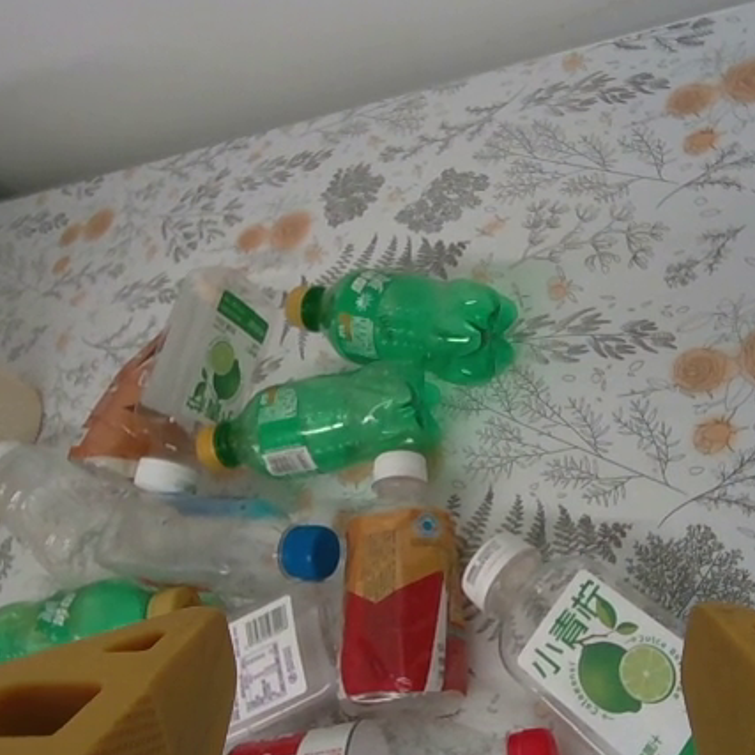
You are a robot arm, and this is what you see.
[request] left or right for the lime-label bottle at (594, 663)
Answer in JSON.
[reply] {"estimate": "right"}
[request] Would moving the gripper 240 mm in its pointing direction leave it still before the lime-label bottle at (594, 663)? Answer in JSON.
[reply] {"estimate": false}
